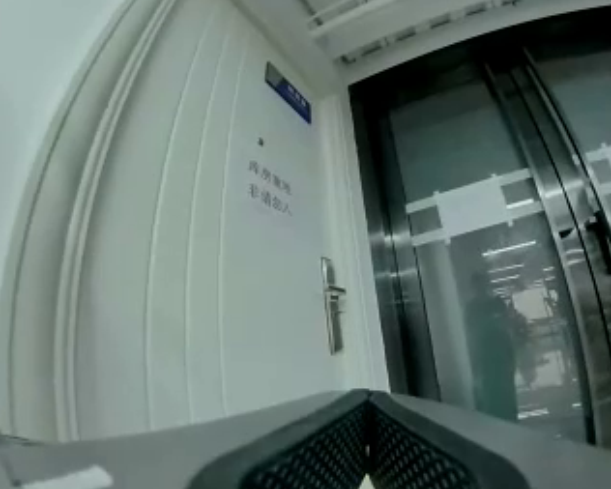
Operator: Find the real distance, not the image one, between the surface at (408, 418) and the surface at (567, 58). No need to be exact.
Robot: 196 centimeters or so.
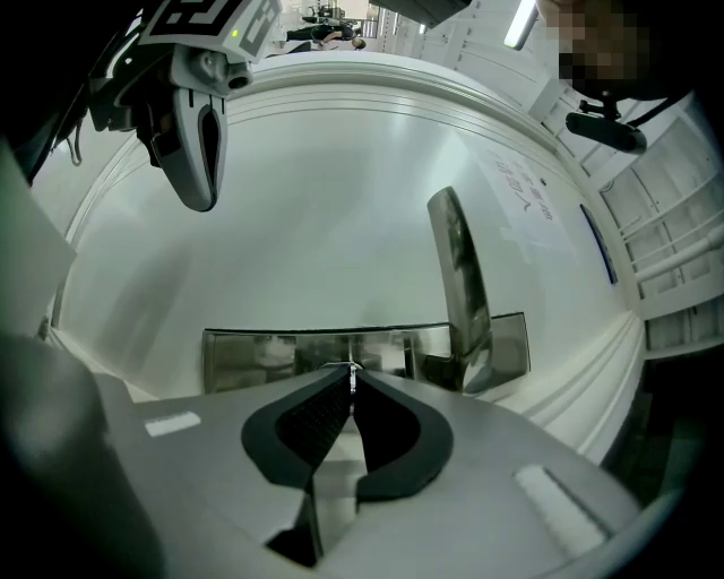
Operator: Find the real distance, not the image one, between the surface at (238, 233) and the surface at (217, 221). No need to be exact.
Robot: 4 centimeters or so.
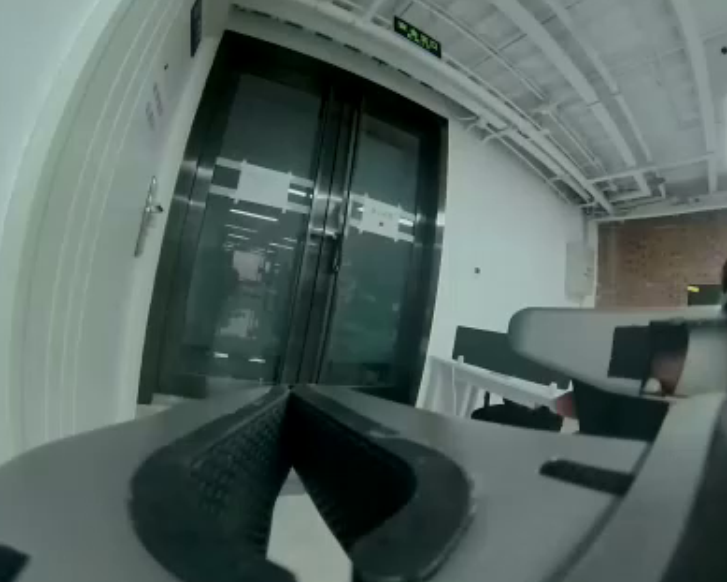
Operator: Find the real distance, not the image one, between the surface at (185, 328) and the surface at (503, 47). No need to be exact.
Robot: 274 centimeters or so.
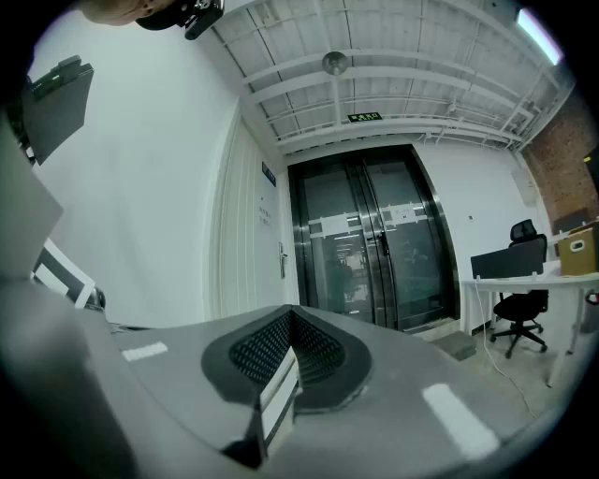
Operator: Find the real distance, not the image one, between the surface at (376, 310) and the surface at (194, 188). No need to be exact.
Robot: 185 centimeters or so.
